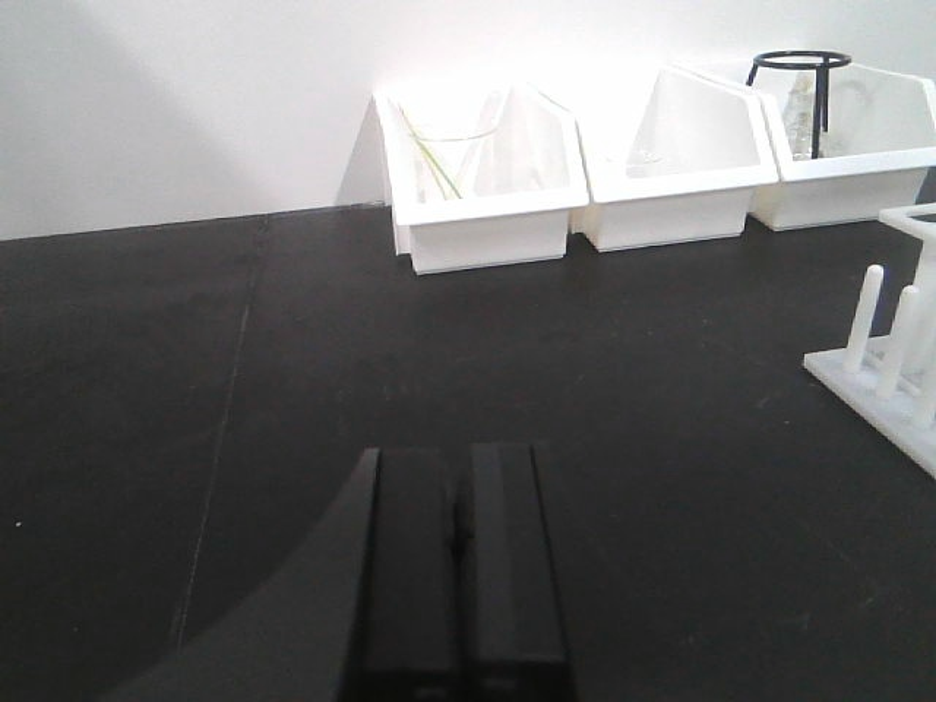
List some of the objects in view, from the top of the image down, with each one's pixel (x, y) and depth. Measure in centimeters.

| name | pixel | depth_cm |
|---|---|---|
| black metal ring stand | [824, 62] | 63.5 |
| clear plastic bottle | [797, 114] | 66.2 |
| white plastic bin | [879, 148] | 67.8 |
| white plastic bin | [672, 154] | 74.6 |
| white plastic bin | [477, 176] | 78.6 |
| white drying rack | [889, 380] | 38.5 |

